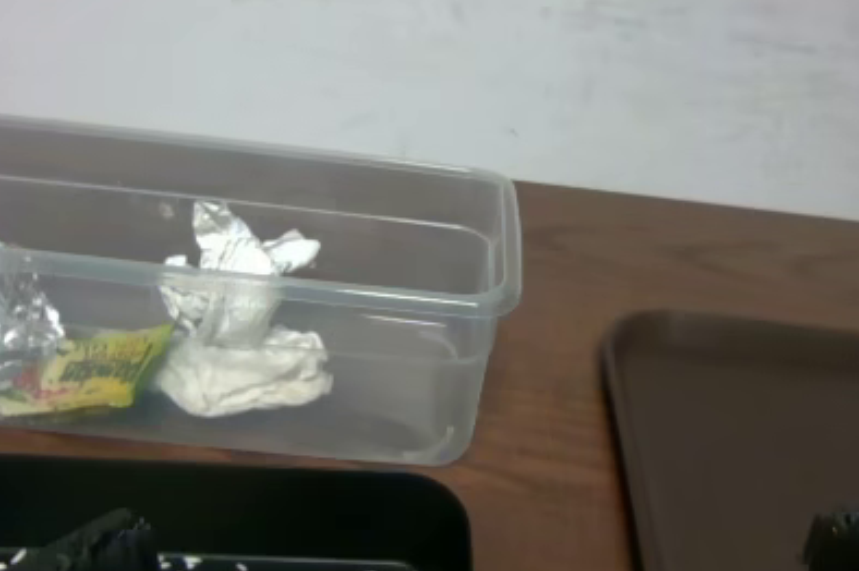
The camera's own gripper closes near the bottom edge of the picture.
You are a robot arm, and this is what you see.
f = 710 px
[request] what depth is the black tray at <317, 526> at
Answer in meters.
[reply] Approximately 0.271 meters.
[request] how much do we shift the wrist sideways to center the fingers on the black tray at <317, 526>
Answer in meters.
[reply] Left by 0.062 meters.
